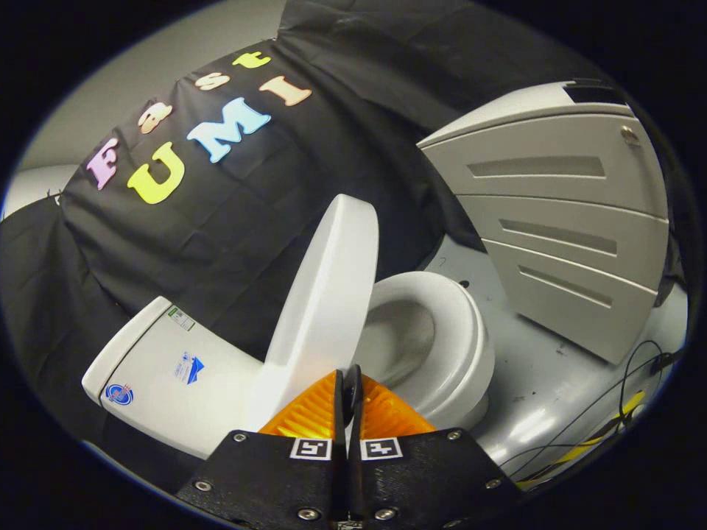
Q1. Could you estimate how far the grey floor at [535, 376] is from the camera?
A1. ~348 mm

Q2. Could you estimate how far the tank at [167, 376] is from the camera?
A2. ~243 mm

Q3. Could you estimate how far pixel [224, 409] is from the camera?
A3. ~264 mm

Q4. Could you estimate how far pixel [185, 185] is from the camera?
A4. ~859 mm

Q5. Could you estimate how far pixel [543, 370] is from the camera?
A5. ~344 mm

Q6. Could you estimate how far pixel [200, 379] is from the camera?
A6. ~287 mm

